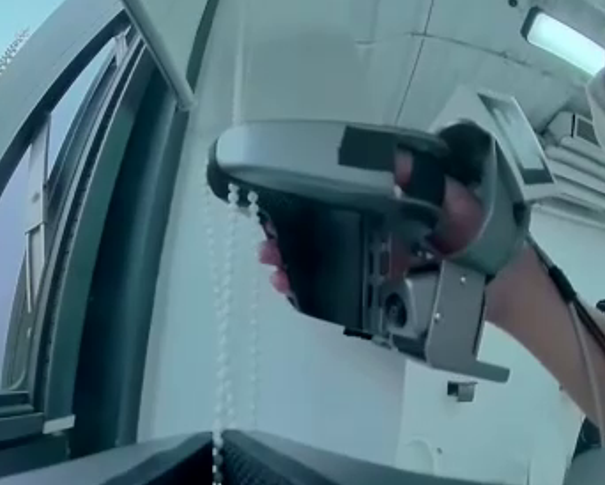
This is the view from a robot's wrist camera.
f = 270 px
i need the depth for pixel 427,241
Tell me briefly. Looks like 143 millimeters.
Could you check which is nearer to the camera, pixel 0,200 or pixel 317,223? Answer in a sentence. Pixel 317,223 is nearer the lens.
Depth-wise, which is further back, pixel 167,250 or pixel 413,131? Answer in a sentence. It's pixel 167,250.
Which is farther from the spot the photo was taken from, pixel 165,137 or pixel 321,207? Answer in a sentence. Pixel 165,137 is deeper.
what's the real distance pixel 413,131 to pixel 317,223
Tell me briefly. About 68 millimeters.
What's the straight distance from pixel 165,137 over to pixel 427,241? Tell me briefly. Estimated: 263 millimeters.
